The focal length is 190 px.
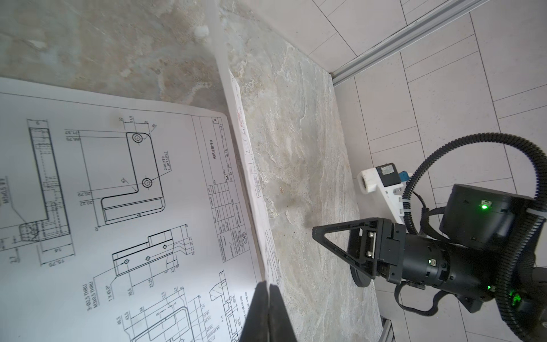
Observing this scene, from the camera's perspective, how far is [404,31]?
19.59 inches

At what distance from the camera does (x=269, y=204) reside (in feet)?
0.944

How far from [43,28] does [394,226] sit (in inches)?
14.92

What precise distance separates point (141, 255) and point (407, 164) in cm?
65.7

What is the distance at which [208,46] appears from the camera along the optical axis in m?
0.257

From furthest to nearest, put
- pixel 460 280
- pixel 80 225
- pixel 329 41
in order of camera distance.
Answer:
pixel 329 41 > pixel 460 280 > pixel 80 225

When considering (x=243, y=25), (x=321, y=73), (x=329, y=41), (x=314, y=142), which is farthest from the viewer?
(x=321, y=73)

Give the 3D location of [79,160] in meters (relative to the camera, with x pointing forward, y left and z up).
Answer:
(0.145, 0.142, 0.015)

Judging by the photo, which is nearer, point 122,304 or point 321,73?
point 122,304

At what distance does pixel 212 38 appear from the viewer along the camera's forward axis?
10.43 inches

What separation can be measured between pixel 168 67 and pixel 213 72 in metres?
0.061

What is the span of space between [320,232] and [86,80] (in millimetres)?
285

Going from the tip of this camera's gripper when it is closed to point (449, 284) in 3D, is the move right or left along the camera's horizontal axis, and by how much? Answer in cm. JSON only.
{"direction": "right", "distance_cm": 22.9}

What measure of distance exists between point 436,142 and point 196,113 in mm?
602

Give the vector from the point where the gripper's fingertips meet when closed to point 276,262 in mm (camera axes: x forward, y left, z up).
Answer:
(180, -17, -58)

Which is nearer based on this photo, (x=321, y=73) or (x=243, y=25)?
(x=243, y=25)

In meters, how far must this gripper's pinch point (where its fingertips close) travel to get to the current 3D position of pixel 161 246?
0.124

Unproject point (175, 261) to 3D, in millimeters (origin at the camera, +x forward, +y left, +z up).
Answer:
(181, 85, -71)

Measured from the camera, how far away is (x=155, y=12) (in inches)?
8.36

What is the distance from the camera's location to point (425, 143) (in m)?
0.518

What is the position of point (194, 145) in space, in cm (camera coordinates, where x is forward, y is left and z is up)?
(21.5, 8.0, 3.8)

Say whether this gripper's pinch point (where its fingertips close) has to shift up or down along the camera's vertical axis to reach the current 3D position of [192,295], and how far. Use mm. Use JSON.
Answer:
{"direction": "down", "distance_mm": 54}

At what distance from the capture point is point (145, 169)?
0.177m

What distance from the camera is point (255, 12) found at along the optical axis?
356 mm

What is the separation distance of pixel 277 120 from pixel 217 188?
0.584 ft

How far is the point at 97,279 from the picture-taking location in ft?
0.462

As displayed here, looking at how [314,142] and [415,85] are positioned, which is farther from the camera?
[415,85]
